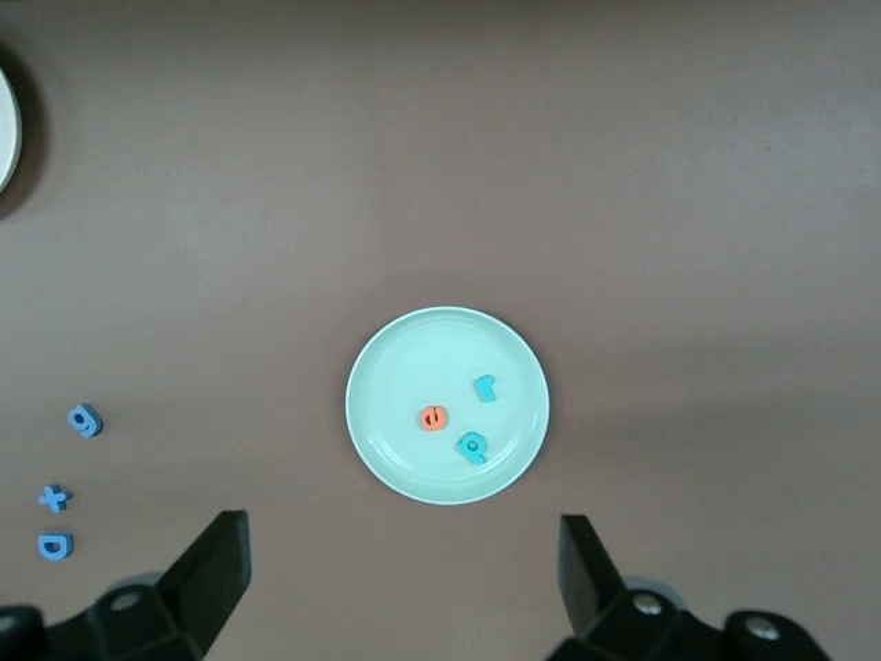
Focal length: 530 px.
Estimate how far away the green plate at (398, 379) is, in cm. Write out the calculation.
True size ≈ 19.9 cm
Edges: (346, 405), (548, 405)
Apparent size = 548 - 346 = 202 px
Depth = focal length · true size / apparent size = 530 · 19.9 / 202 = 52.2 cm
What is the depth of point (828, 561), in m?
0.546
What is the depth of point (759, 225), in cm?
51.0
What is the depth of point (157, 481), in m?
0.572
